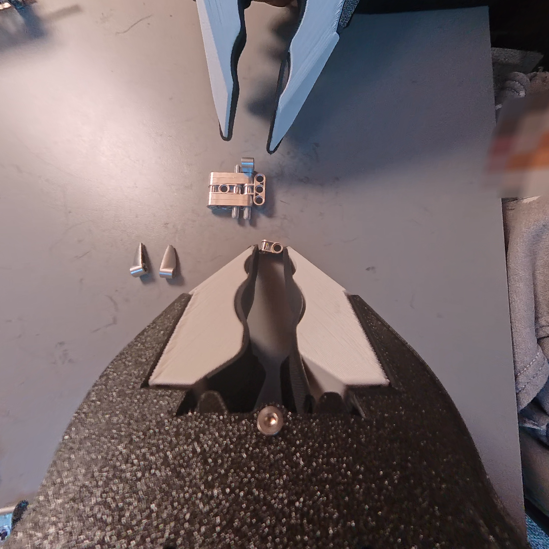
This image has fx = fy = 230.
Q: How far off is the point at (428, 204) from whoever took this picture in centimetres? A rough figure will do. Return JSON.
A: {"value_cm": 16}
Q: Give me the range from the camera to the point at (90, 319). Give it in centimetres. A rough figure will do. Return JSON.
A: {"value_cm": 15}
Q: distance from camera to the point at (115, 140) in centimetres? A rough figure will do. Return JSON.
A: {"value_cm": 17}
